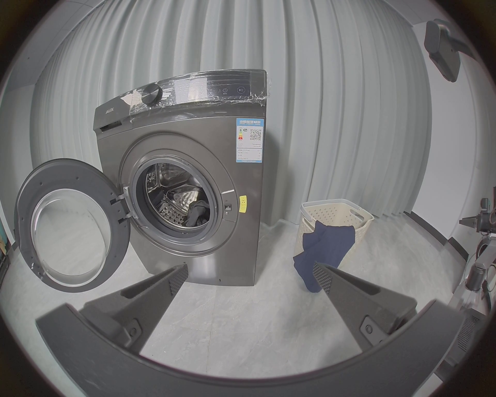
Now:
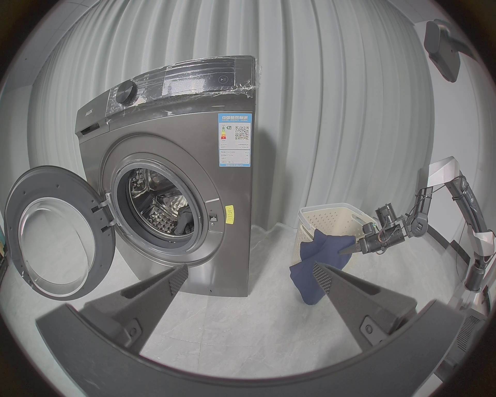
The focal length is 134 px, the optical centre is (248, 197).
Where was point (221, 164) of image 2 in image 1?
[237, 160]
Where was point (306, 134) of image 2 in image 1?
[307, 135]
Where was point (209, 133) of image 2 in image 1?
[228, 134]
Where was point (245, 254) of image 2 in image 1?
[254, 241]
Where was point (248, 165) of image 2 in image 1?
[260, 161]
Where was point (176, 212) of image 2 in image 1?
[185, 207]
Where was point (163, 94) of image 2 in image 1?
[189, 99]
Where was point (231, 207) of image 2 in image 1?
[244, 197]
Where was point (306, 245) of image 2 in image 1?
[308, 236]
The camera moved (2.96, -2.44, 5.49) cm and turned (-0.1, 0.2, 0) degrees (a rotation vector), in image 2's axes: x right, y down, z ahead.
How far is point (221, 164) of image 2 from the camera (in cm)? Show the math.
In image 1: (237, 160)
Lens distortion: small
Corrected for the turn = (237, 160) rotated by (0.1, -0.2, 0) degrees = (237, 160)
Parallax in x = 237 − 221 = 16 px
Pixels from centre = 237 − 248 = -11 px
Depth = (focal length × move right − pixels from centre × move ahead) ÷ parallax = (134 × 2.96 − (-11) × 5.49) ÷ 16 = (396.64 − (-60.39)) ÷ 16 = 457.03 ÷ 16 = 28.6 cm
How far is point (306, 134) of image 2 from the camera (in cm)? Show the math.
In image 1: (307, 135)
Lens distortion: too large to triangulate
Depth by eye ≈ 73.8 cm
